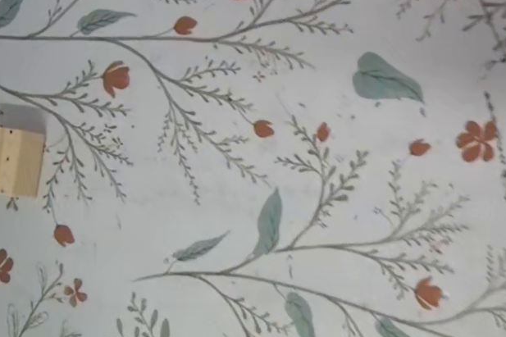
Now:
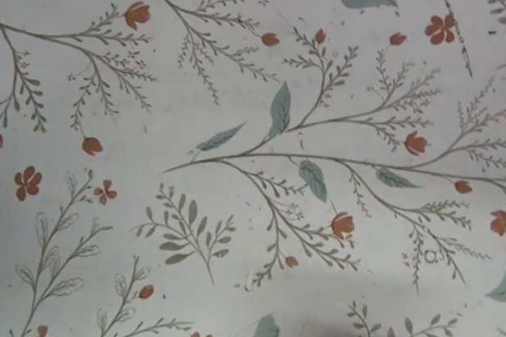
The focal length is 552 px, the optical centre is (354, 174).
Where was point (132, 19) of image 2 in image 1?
[110, 83]
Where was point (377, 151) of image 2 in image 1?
[380, 295]
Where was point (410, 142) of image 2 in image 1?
[422, 290]
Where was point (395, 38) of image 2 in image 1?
[417, 147]
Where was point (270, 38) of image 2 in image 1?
[263, 127]
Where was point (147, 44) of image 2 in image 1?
[125, 117]
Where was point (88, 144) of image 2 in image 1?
[59, 232]
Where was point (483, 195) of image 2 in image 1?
out of view
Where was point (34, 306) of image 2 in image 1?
out of view
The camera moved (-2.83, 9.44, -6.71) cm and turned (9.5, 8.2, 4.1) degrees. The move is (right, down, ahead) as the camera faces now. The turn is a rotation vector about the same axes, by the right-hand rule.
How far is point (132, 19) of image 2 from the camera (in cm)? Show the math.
Same point in image 1: (110, 83)
Lens distortion: small, but non-square pixels can throw off triangulation
Depth by eye ≈ 31.4 cm
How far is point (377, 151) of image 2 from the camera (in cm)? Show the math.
Same point in image 1: (380, 295)
Lens distortion: small, but non-square pixels can throw off triangulation
Depth by eye ≈ 28.2 cm
